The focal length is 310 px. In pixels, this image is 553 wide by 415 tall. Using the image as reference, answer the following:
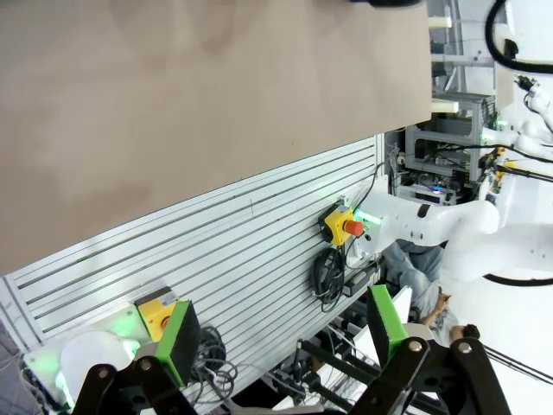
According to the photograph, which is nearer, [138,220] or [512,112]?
[138,220]

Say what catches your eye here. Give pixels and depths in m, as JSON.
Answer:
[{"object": "red emergency button", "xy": [350, 226], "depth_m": 0.769}]

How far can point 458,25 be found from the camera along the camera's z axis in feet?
9.23

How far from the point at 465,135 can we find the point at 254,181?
2.35 meters

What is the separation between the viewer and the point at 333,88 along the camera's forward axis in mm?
523

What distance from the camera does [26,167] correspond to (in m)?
0.24

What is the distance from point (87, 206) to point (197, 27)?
0.818 feet

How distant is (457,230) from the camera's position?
71.0cm

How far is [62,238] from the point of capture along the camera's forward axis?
0.29 m

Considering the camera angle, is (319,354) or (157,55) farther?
(319,354)

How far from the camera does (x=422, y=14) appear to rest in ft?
2.29

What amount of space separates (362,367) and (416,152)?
216.8 centimetres

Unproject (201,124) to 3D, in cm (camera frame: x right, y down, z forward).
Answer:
(-9.6, -11.2, 37.6)

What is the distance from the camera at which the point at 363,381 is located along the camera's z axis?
569 mm

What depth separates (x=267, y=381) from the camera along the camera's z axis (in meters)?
0.82

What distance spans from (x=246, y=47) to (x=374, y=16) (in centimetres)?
35.7

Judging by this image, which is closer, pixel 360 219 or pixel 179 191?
pixel 179 191

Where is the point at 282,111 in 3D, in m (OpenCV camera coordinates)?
(0.007, -0.153, 0.461)
